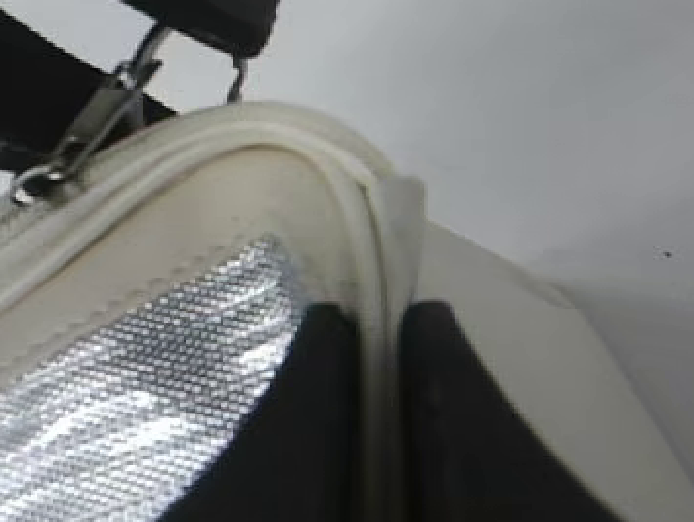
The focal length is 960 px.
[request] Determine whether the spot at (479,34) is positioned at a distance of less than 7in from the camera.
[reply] no
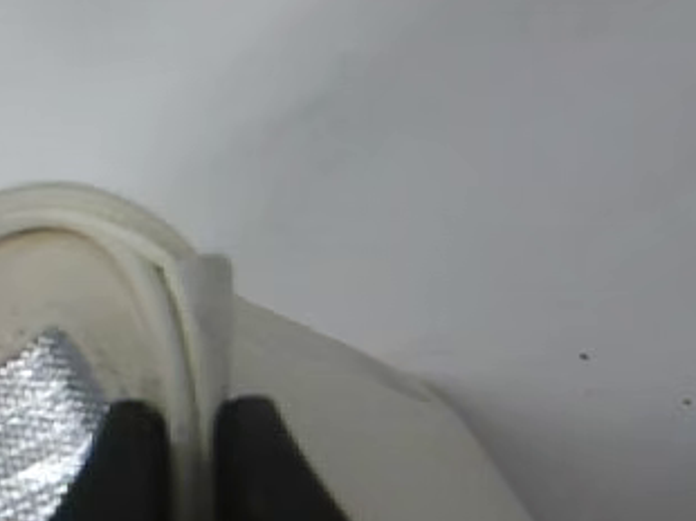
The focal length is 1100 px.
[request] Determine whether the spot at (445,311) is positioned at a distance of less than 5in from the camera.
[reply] no
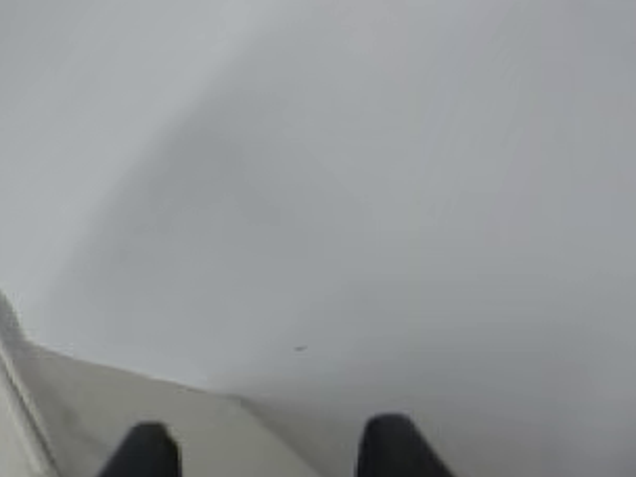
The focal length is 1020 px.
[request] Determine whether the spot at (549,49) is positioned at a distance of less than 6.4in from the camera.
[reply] no
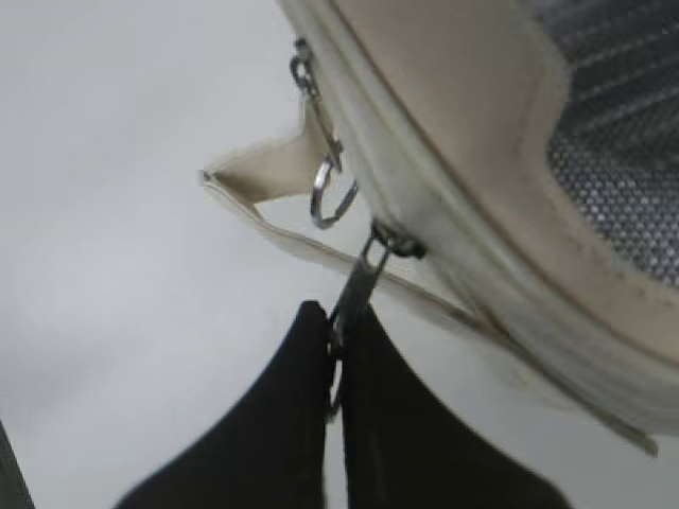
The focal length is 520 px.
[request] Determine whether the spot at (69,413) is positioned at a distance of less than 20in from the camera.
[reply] yes
